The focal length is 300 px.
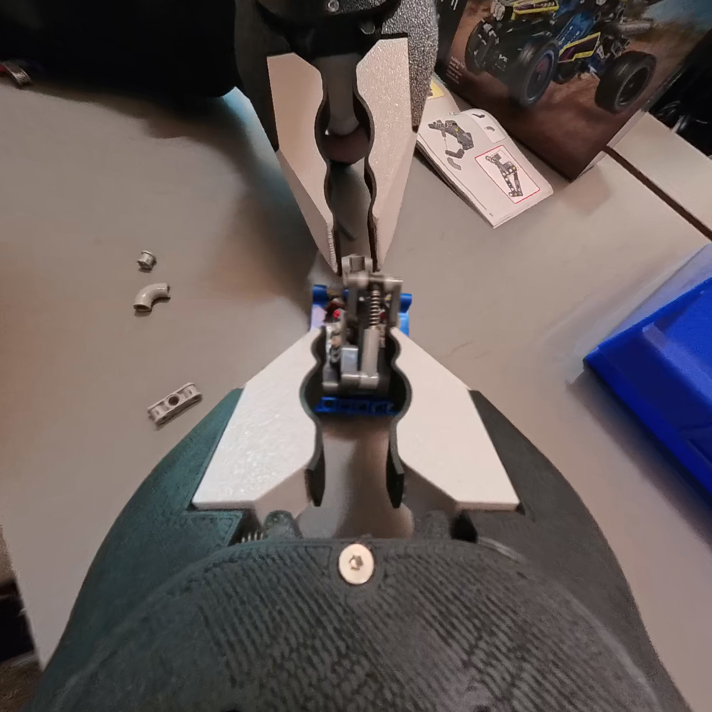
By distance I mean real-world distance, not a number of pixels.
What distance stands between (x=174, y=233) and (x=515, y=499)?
22.5cm

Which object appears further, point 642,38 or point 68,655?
point 642,38

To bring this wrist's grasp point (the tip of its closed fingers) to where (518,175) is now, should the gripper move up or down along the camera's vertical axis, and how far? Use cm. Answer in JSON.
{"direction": "up", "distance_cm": 16.1}

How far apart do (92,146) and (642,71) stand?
1.365ft

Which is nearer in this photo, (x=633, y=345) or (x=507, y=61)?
(x=633, y=345)

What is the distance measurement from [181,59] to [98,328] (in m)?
0.220

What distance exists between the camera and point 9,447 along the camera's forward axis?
13.0 cm

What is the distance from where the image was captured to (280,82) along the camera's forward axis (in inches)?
5.55

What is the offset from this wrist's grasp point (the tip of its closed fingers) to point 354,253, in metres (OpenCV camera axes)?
(-0.001, -0.059, 0.061)

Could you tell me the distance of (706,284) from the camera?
0.140 metres

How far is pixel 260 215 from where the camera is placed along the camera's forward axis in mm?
211

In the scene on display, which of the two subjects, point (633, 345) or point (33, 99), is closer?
point (633, 345)

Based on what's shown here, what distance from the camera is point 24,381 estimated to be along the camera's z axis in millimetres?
141

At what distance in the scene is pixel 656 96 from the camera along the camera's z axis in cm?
25.4

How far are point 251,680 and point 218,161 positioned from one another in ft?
0.914

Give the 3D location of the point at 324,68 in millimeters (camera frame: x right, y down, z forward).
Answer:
(-17, -152, 158)

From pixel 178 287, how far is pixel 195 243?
35 millimetres

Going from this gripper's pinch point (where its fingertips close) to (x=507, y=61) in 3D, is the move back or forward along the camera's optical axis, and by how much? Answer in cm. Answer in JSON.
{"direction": "forward", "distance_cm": 13.6}

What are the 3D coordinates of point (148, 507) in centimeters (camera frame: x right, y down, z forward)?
(-4.2, 3.1, 6.1)

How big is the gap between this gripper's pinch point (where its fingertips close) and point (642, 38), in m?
0.322

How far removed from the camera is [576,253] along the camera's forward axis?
264 millimetres

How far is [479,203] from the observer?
26.2 cm

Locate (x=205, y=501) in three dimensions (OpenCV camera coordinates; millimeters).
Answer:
(-32, 31, 63)

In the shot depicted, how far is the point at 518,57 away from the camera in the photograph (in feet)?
0.926

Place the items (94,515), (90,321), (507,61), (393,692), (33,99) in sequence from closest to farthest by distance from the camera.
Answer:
(393,692), (94,515), (90,321), (33,99), (507,61)

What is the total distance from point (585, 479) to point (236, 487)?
0.664 feet

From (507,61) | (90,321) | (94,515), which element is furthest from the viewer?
(507,61)
